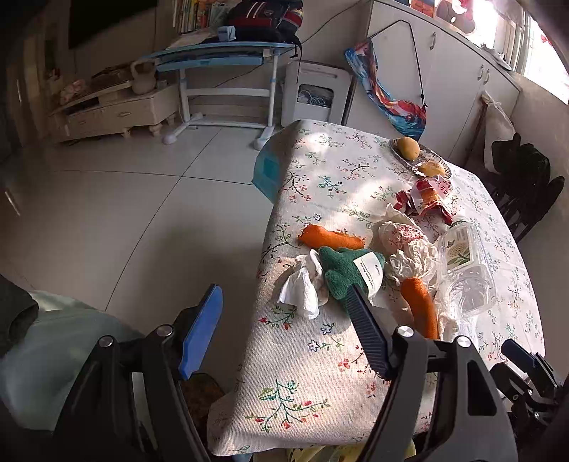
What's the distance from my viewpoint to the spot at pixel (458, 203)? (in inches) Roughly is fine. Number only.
12
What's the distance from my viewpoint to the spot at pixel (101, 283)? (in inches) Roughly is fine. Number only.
22
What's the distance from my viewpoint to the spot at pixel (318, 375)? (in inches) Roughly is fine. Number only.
5
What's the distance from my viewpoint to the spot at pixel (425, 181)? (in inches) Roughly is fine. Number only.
11
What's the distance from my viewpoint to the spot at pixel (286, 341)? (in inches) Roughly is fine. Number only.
6
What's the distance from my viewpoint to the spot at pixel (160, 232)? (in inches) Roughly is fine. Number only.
29
